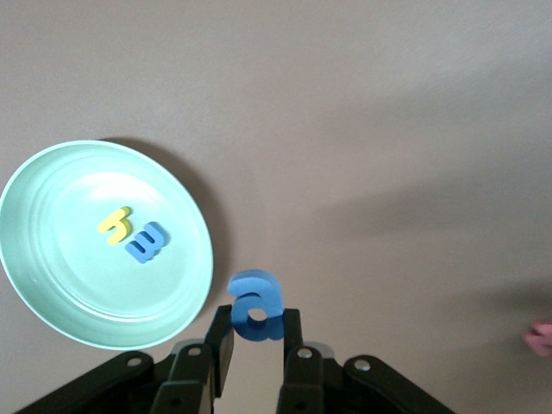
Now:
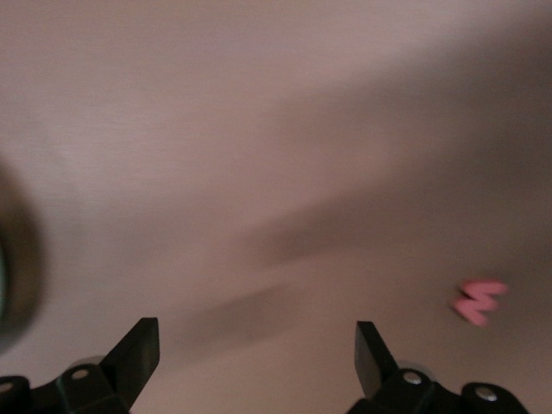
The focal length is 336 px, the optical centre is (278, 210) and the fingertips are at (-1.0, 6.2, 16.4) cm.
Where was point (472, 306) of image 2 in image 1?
[539, 341]
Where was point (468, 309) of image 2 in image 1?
[536, 342]
